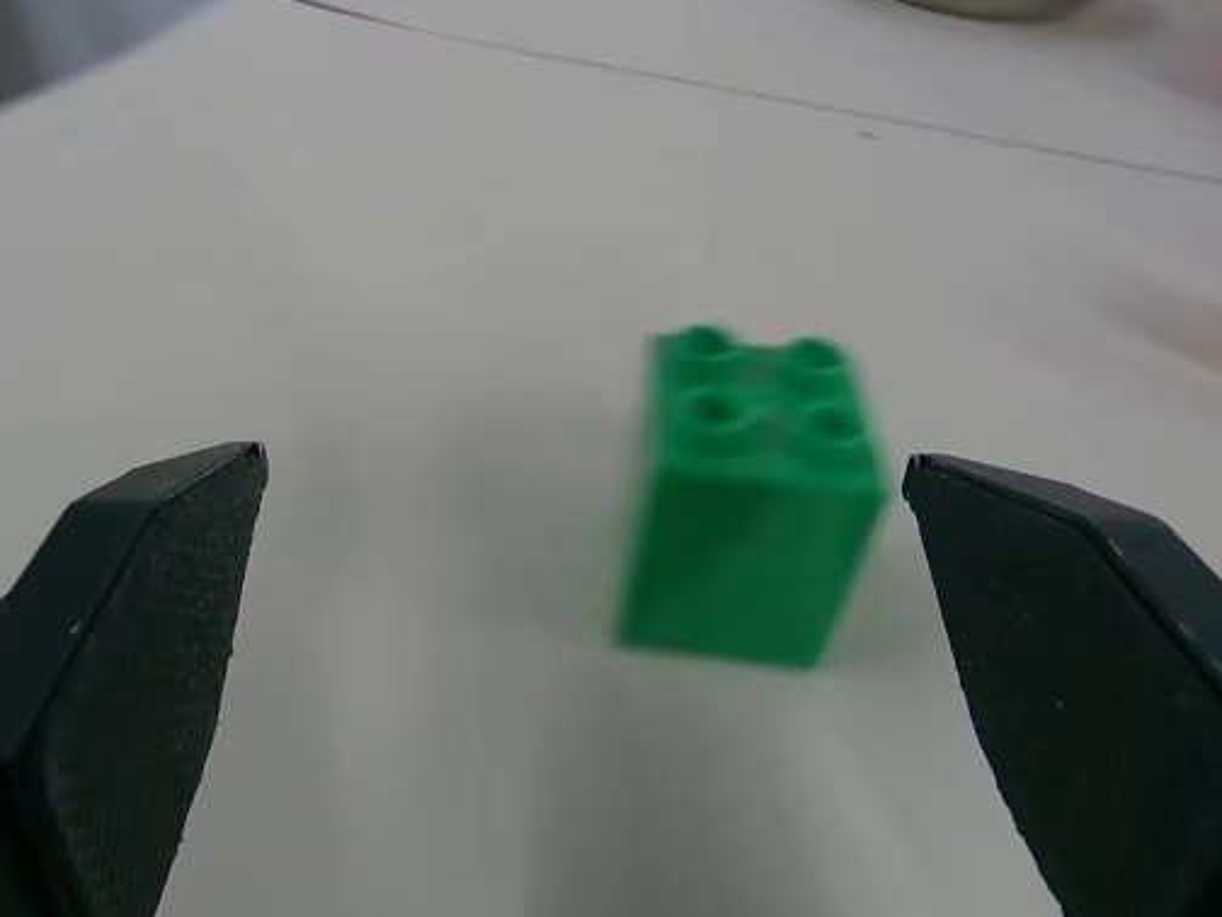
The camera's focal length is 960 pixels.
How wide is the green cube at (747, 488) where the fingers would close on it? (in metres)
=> Looks like 0.030 metres.
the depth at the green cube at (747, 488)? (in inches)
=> Its depth is about 5.0 inches.
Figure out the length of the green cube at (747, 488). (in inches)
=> Probably 1.9 inches.
